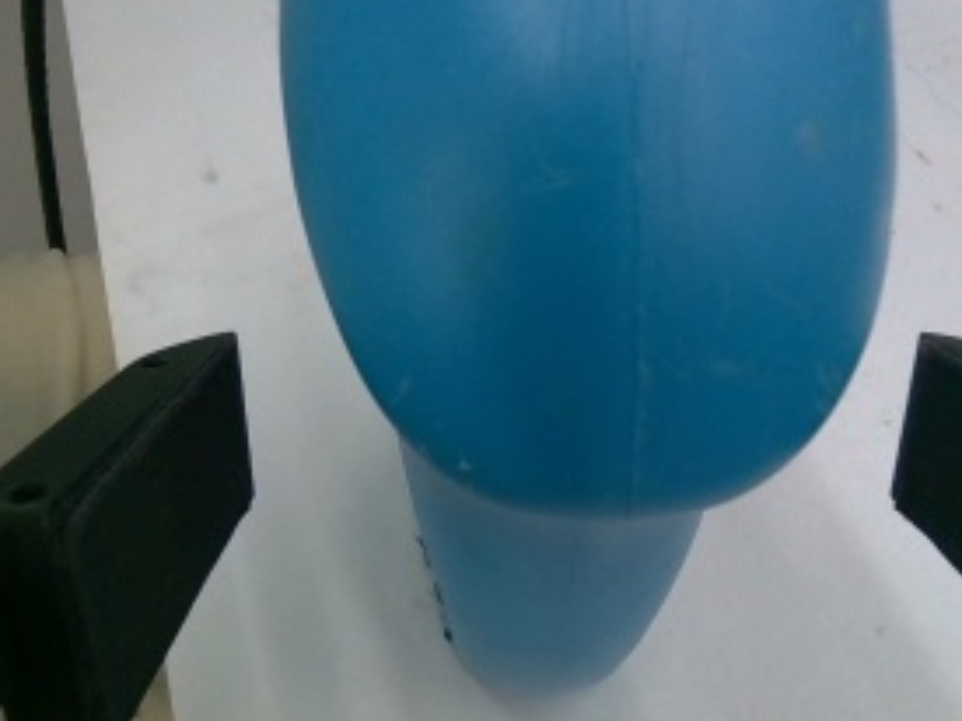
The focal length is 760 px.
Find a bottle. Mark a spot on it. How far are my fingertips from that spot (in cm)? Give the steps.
Where the fingertips would meet: pixel (558, 383), depth: about 11.2 cm
Bottle: pixel (582, 204), depth: about 4.9 cm
Ahead = object depth - fingertip depth = 4.9 - 11.2 = -6.3 cm
Right of the fingertips: about -0.4 cm
Down from the fingertips: about -1.6 cm
Distance = sqrt(ahead^2 + right^2 + down^2) = sqrt((-6.3)^2 + (-0.4)^2 + (-1.6)^2) = 6.5 cm
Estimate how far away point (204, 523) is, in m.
0.09
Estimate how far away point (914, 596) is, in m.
0.19
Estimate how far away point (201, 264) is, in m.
0.25
